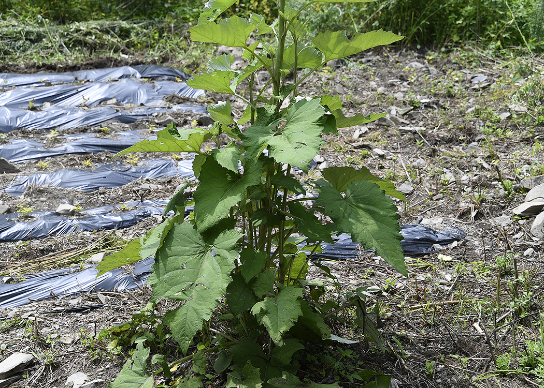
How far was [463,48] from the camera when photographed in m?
5.39

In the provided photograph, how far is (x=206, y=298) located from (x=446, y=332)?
120cm

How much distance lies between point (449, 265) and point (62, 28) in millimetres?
6676

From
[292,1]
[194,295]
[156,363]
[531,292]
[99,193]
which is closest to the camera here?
[194,295]

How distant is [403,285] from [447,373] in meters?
0.58

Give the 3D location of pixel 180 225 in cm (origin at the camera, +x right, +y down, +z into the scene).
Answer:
(-30, 10, 130)

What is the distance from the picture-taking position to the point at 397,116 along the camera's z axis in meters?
4.23

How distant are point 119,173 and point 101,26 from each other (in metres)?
4.34

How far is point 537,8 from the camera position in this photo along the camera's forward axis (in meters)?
4.89

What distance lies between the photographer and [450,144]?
3.68 meters

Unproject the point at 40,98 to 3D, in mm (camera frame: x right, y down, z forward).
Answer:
(-2634, -1088, 4594)

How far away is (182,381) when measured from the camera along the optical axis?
4.55 ft

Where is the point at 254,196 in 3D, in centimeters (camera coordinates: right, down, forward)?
(-6, 1, 130)

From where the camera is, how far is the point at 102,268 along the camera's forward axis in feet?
4.66

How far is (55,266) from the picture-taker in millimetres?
2314

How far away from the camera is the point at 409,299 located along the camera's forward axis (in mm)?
2018

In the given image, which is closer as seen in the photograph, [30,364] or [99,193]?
[30,364]

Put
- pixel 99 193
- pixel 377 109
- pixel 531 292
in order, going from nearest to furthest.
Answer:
pixel 531 292 → pixel 99 193 → pixel 377 109

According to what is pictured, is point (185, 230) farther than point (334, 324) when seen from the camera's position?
No

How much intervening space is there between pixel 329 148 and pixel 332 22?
289 cm

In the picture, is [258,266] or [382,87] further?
[382,87]

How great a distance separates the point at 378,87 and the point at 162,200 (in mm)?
3102

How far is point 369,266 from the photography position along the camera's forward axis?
7.59ft
